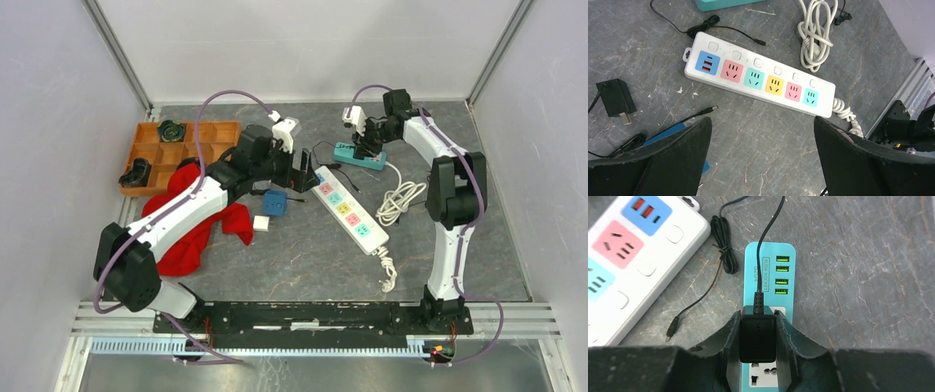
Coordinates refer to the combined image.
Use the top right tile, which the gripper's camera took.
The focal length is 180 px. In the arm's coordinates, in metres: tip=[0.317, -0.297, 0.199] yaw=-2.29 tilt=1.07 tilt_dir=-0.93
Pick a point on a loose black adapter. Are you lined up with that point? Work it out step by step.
Loose black adapter: pixel (614, 97)
Going straight down, the gripper lands at: (726, 122)
Gap right in the picture ≈ -0.159 m
Gap up in the picture ≈ 0.034 m
Picture right, in the arm's axes = (cos(yaw), sin(yaw)) = (cos(-2.29), sin(-2.29)) = (-0.659, -0.752)
Picture up, in the arm's axes = (-sin(yaw), cos(yaw)) = (0.752, -0.659)
Move = gap right * picture right + gap up * picture up = -0.159 * (-0.659, -0.752) + 0.034 * (0.752, -0.659) = (0.130, 0.097) m
Target = tip + move = (0.317, -0.297) + (0.130, 0.097) = (0.447, -0.200) m
Length of the move = sqrt(0.130^2 + 0.097^2) = 0.162 m
Lined up (within 0.02 m)? 0.162 >= 0.02, so no
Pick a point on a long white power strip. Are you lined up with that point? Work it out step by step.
Long white power strip: pixel (760, 80)
Going straight down, the gripper lands at: (726, 122)
Gap right in the picture ≈ 0.054 m
Gap up in the picture ≈ 0.077 m
Picture right, in the arm's axes = (cos(yaw), sin(yaw)) = (cos(-2.29), sin(-2.29)) = (-0.659, -0.752)
Picture up, in the arm's axes = (-sin(yaw), cos(yaw)) = (0.752, -0.659)
Move = gap right * picture right + gap up * picture up = 0.054 * (-0.659, -0.752) + 0.077 * (0.752, -0.659) = (0.022, -0.091) m
Target = tip + move = (0.317, -0.297) + (0.022, -0.091) = (0.339, -0.388) m
Length of the move = sqrt(0.022^2 + (-0.091)^2) = 0.094 m
Lined up (within 0.02 m)? 0.094 >= 0.02, so no
